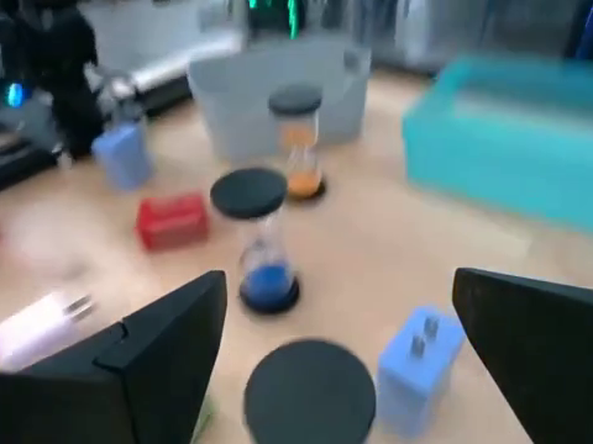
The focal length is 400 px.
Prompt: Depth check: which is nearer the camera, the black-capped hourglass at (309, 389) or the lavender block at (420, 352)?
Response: The black-capped hourglass is the nearer one.

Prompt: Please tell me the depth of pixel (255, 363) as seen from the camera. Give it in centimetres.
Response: 26.4 centimetres, roughly.

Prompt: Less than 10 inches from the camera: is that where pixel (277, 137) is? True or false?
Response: False

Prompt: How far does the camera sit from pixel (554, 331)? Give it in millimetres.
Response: Pixel (554, 331) sits about 69 millimetres away.

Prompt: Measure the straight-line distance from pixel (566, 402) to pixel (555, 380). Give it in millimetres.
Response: roughly 4 millimetres

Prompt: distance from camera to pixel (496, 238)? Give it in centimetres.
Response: About 32.2 centimetres.

